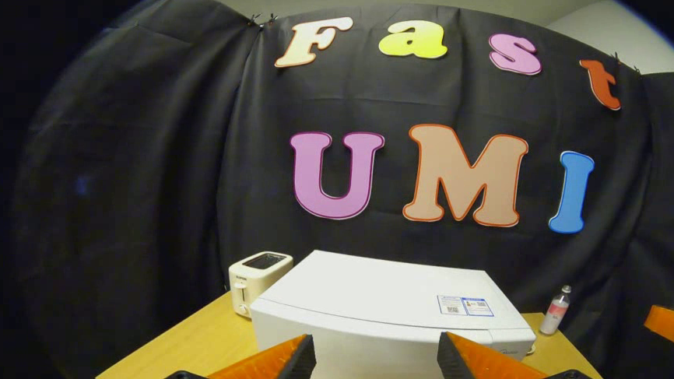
I'd like to know how much farther pixel (236, 261) is than pixel (329, 335) from where the camera is.
A. 144.0 cm
B. 91.9 cm
C. 58.6 cm
Answer:
C
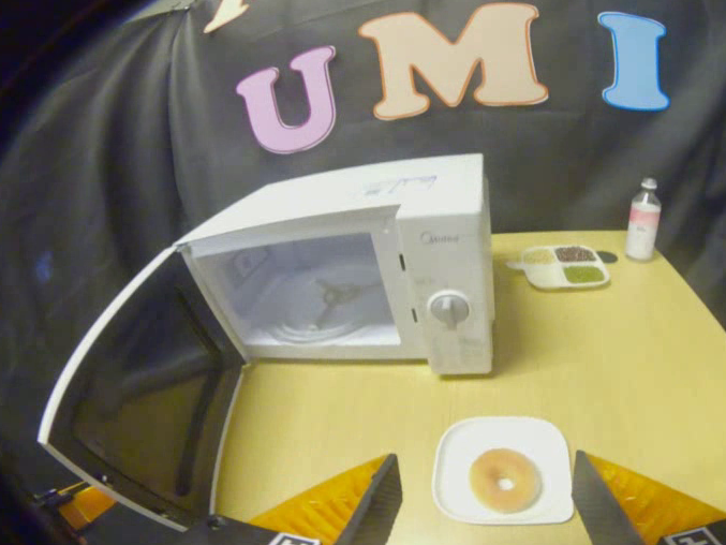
I'd like to know how much farther pixel (238, 159) is than pixel (538, 387) from where the camera is.
A. 30.1 cm
B. 50.4 cm
C. 10.7 cm
D. 18.0 cm
Answer:
B
